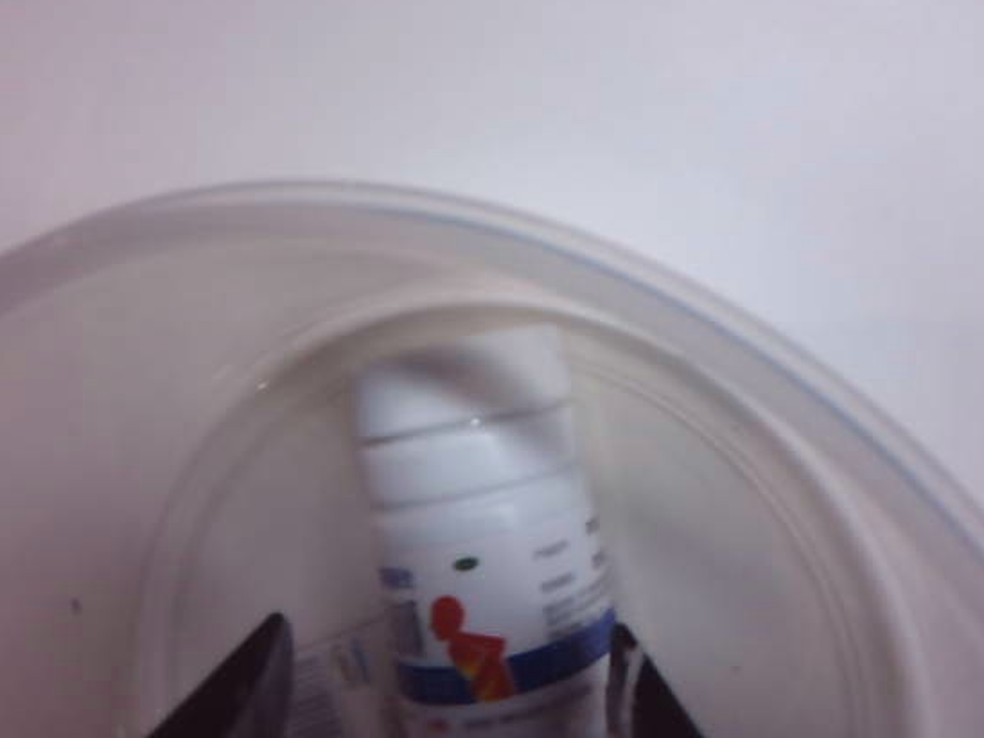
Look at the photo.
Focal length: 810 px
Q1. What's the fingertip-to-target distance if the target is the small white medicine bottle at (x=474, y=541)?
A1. around 0.010 meters

